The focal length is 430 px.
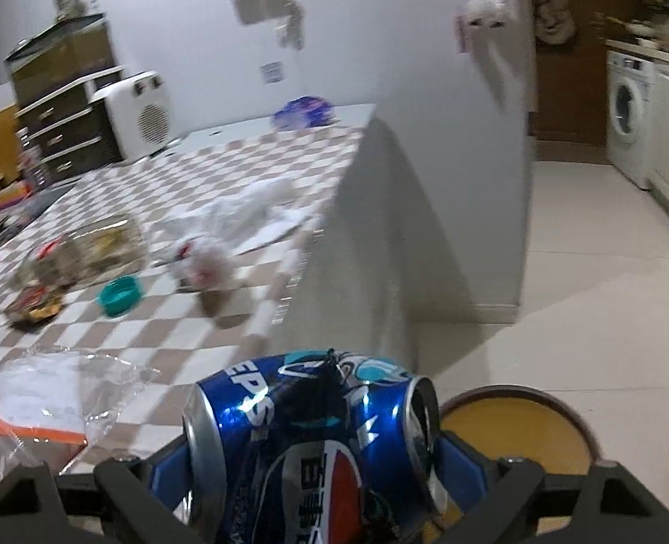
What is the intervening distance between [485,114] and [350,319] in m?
0.759

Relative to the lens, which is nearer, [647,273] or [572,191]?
[647,273]

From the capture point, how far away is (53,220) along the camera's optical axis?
2.549ft

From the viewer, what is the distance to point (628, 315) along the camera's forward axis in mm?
1290

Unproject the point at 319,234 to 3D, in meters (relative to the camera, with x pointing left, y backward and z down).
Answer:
(0.017, -0.465, -0.041)

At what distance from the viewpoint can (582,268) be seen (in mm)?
1564

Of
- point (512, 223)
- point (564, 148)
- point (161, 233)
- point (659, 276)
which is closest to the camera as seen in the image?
point (161, 233)

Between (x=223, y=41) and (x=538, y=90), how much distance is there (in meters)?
2.519

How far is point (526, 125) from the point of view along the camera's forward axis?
3.364 feet

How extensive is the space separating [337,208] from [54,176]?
105.6 cm

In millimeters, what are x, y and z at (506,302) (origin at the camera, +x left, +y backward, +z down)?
(-575, -1344, 90)

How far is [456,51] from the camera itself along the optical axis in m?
0.959

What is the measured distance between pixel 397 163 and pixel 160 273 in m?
0.860

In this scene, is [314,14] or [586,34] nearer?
[314,14]

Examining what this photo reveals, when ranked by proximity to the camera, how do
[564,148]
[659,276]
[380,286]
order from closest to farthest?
1. [380,286]
2. [659,276]
3. [564,148]

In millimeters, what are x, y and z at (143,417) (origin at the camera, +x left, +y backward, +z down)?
(138, -272, 102)

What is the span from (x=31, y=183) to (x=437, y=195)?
1.249 metres

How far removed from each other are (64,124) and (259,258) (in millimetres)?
1009

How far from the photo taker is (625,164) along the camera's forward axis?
227.7cm

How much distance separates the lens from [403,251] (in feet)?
4.126

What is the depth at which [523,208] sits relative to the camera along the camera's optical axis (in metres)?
1.158

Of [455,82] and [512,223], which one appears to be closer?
[455,82]

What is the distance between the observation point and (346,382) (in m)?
0.123
